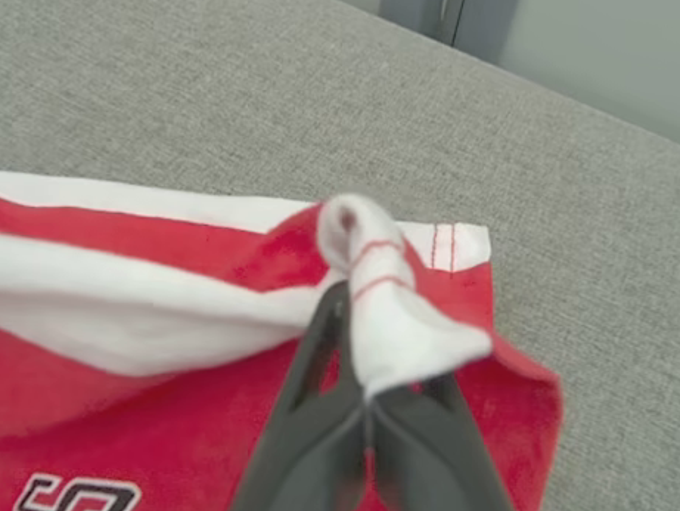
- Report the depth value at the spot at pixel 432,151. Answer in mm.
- roughly 250 mm
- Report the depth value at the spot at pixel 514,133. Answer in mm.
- roughly 260 mm
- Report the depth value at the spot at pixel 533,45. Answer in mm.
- roughly 579 mm
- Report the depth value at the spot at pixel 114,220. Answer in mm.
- roughly 200 mm
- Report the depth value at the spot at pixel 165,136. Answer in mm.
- roughly 237 mm
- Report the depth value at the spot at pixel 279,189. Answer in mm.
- roughly 229 mm
